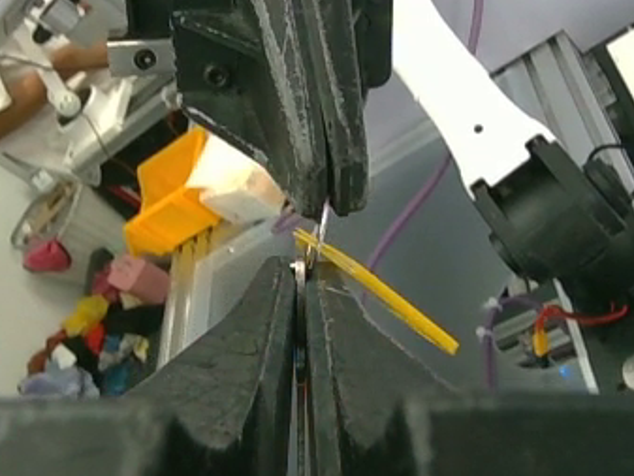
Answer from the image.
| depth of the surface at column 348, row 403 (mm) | 78 |
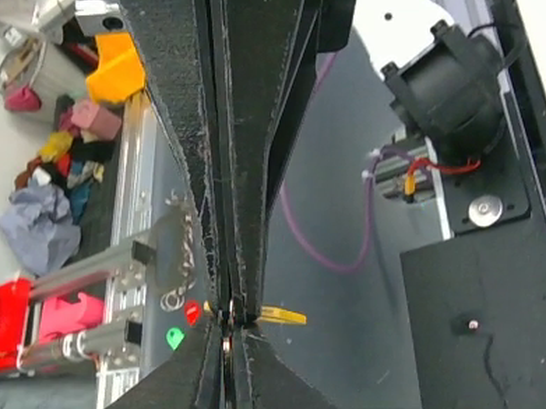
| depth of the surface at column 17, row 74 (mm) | 2536 |
